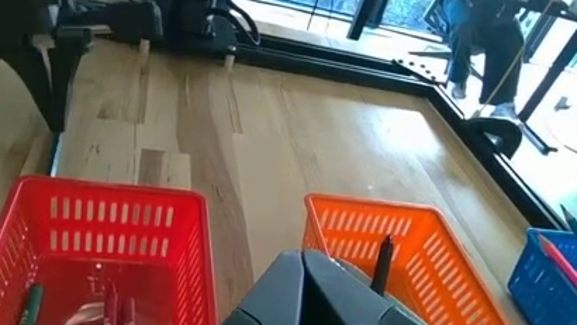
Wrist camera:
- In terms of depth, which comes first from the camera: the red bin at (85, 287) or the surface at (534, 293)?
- the red bin at (85, 287)
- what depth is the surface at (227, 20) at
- 0.607 meters
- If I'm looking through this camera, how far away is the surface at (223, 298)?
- 0.300 meters
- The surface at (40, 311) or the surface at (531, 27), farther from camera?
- the surface at (531, 27)
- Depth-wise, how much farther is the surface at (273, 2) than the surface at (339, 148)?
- 2.794 meters
